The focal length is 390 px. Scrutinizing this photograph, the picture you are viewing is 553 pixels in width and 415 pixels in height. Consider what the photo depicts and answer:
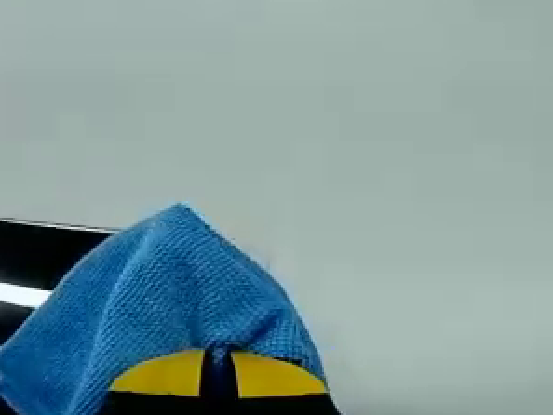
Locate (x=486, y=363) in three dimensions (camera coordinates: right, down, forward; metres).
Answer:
(0.091, 0.066, 0.139)

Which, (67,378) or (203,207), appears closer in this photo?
(67,378)

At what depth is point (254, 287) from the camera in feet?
0.386

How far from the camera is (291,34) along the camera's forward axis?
0.211m

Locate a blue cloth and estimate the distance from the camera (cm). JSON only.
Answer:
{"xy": [149, 311], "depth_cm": 10.7}

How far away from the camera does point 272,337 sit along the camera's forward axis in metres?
0.112

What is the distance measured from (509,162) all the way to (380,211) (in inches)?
3.32

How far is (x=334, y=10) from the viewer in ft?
0.730

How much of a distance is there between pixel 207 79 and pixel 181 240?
108 mm

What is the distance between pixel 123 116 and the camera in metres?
0.180

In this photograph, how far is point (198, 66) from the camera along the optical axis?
0.646 ft

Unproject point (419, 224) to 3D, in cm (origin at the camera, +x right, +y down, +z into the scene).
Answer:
(6.3, 0.8, 16.4)

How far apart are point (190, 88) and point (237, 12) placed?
6.9cm

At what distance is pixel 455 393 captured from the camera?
0.440ft

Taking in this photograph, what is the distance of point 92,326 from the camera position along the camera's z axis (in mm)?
112

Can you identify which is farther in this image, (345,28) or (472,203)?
(345,28)

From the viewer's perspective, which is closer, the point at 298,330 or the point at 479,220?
the point at 298,330

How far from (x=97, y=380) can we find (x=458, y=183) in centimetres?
16.9
